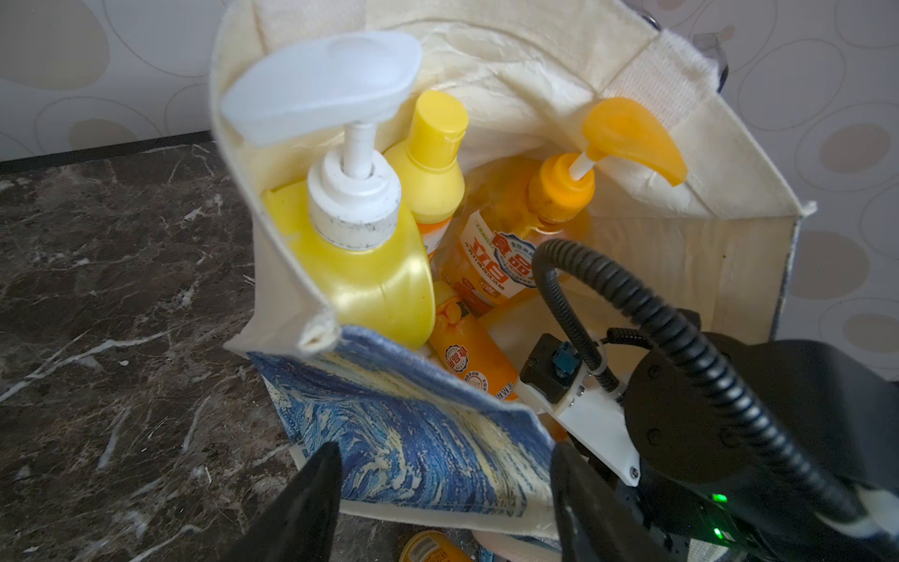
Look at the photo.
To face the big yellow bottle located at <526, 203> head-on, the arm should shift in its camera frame up.
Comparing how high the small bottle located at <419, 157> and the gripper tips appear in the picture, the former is higher.
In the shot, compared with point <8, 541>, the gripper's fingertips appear higher.
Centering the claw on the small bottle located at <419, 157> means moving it 0.5 inches to the left and 2.7 inches up.
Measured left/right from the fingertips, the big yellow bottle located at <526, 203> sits 2.3 inches to the right.
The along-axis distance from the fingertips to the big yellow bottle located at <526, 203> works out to 6.6 inches.
